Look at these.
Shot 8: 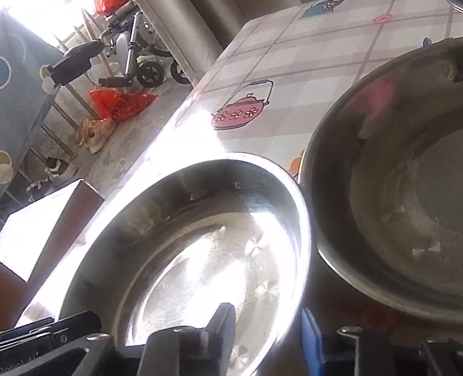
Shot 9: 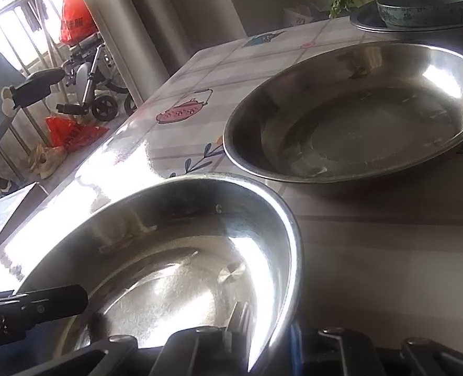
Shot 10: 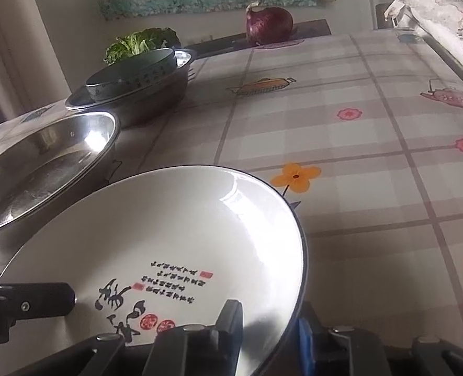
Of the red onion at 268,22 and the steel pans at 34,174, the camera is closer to the steel pans.
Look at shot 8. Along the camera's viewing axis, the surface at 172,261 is 0.229 m out.
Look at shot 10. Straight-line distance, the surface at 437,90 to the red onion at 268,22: 0.434 m.
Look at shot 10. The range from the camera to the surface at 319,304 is 0.176 m.
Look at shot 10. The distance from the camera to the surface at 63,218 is 0.220 m.
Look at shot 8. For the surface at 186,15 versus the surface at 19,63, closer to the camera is the surface at 186,15.
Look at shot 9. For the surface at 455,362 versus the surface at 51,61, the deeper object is the surface at 51,61.
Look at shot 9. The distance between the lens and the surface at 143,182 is 0.359 m.
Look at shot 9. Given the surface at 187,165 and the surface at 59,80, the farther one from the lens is the surface at 59,80.
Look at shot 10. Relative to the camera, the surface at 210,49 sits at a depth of 0.858 m.
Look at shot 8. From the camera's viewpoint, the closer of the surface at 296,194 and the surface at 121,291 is the surface at 296,194.
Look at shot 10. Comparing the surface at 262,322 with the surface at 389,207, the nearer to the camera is the surface at 262,322.
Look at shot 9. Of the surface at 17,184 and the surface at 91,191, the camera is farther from the surface at 17,184.
